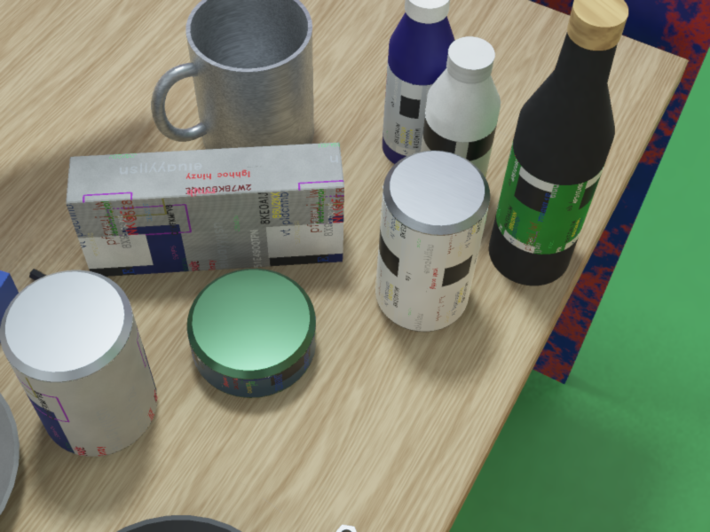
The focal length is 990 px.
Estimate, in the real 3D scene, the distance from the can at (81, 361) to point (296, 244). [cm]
19.8
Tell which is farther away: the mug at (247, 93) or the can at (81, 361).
mug
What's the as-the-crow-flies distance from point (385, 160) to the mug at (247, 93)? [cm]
13.5
